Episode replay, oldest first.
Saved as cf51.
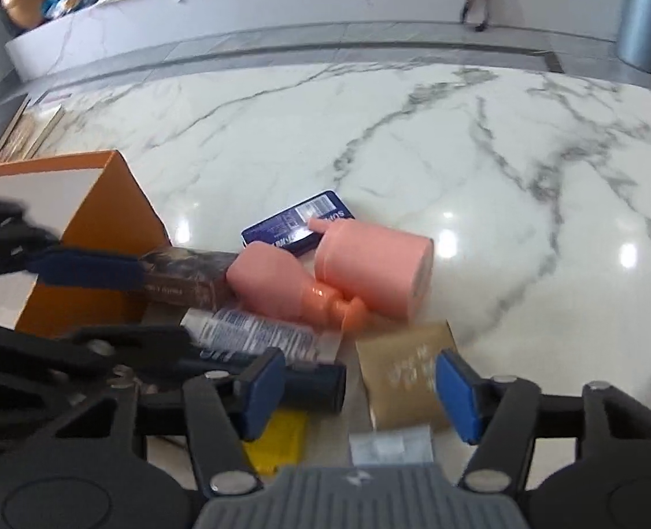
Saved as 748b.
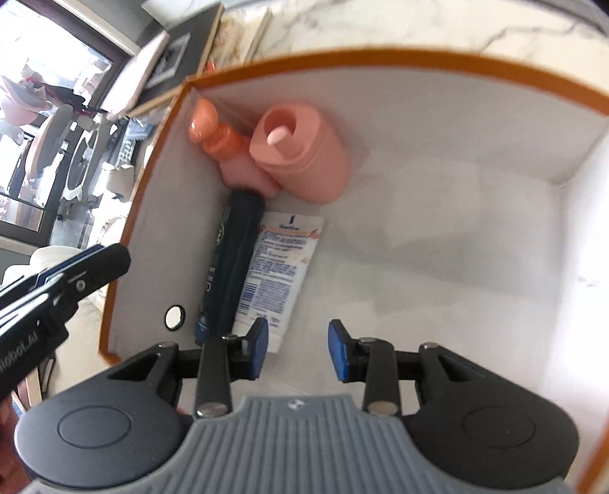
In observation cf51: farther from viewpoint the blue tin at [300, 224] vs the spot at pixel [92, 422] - the blue tin at [300, 224]
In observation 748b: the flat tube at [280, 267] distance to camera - 219 mm
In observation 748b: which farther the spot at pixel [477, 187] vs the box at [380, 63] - the spot at pixel [477, 187]
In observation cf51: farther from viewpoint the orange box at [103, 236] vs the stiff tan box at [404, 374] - the orange box
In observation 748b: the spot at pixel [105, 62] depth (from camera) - 1664 mm
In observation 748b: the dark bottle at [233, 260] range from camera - 223 mm
